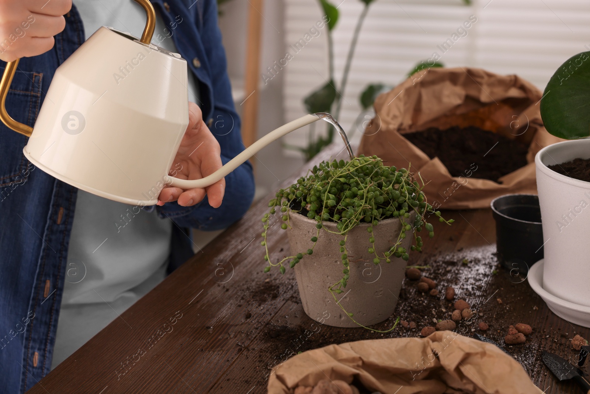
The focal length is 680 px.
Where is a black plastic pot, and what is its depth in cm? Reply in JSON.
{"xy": [518, 232], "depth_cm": 76.0}
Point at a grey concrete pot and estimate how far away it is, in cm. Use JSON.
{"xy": [363, 273], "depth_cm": 67.0}
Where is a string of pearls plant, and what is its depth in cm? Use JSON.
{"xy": [353, 208], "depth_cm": 64.3}
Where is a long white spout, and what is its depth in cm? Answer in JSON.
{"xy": [242, 155], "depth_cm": 61.6}
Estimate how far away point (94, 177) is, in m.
0.550
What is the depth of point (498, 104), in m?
1.090
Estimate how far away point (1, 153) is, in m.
0.822
